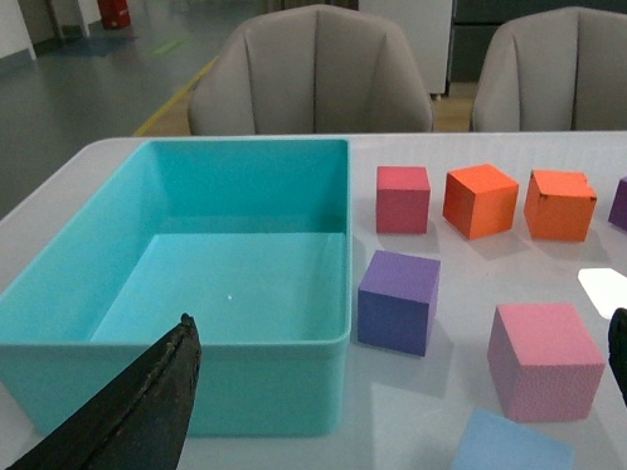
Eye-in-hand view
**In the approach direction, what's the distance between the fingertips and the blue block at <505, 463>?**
roughly 9.2 centimetres

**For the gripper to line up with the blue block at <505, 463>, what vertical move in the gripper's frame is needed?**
down 19.1 centimetres

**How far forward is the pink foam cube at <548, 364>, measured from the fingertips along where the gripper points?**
roughly 16.0 centimetres

